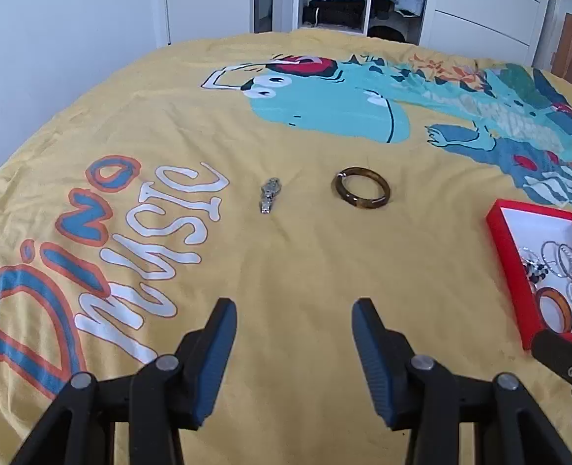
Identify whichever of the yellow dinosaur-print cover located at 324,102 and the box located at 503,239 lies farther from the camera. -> yellow dinosaur-print cover
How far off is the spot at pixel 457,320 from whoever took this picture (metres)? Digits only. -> 0.267
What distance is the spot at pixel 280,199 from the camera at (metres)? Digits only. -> 0.383
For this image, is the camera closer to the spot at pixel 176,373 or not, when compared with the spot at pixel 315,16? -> yes
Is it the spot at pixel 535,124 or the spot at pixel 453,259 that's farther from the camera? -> spot at pixel 535,124
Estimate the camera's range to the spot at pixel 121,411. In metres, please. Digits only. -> 0.064
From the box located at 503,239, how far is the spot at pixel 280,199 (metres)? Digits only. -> 0.297
